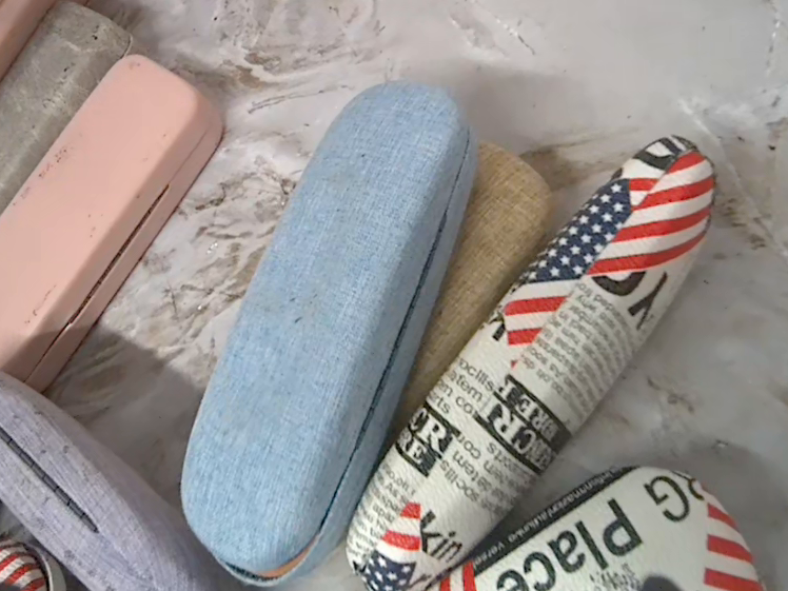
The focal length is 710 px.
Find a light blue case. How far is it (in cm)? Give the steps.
Pixel: (348, 282)
Edge pixels: (245, 295), (411, 363)
Span in the image = √((411 − 245)² + (363 − 295)²) = 179 px
Actual span ≈ 5.9 cm
Depth = focal length × actual span ÷ span in the image = 710 × 5.9 ÷ 179 = 23.4 cm
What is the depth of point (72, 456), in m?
0.253
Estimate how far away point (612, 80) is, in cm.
28.5
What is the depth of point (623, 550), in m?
0.192
